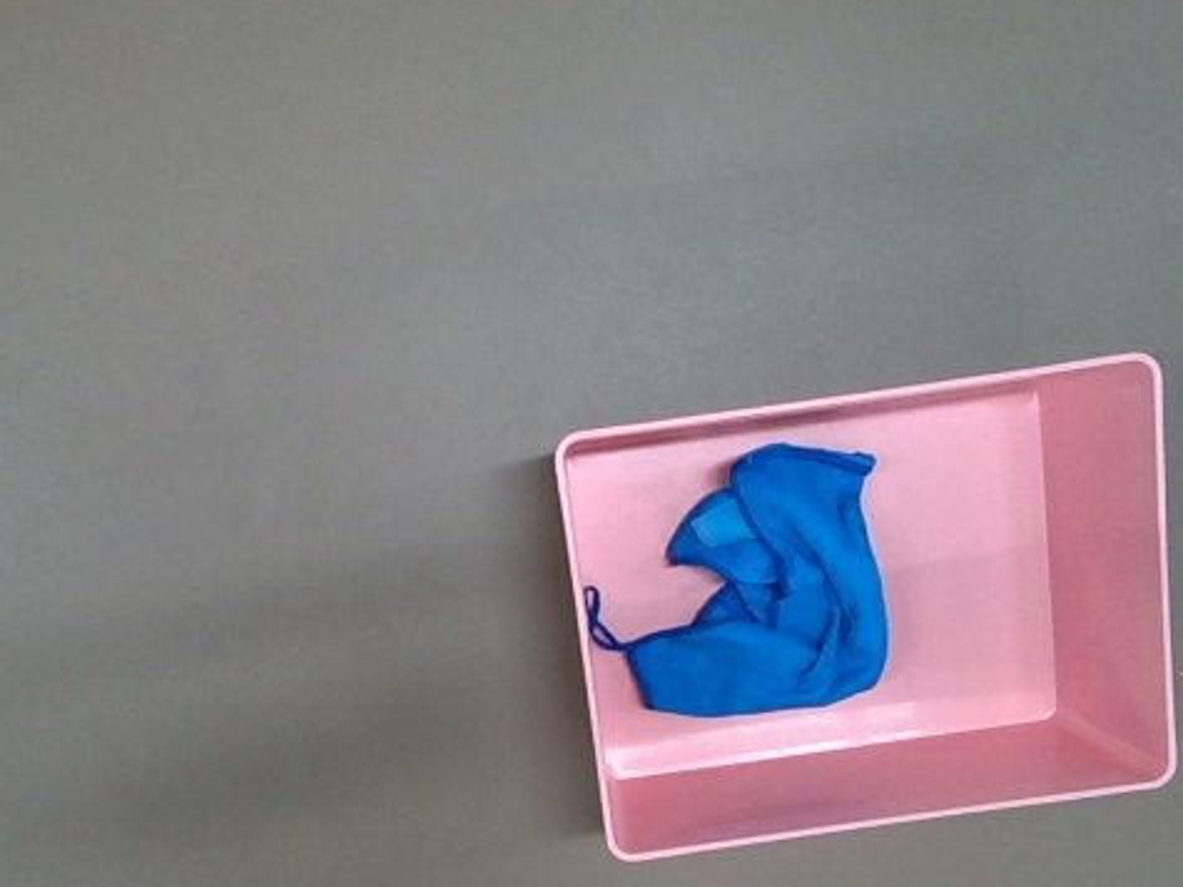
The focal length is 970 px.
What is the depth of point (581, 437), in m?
0.53
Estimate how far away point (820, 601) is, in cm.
60.3
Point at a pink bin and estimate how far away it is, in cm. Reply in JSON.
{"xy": [1014, 514], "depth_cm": 61.4}
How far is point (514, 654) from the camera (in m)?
0.63
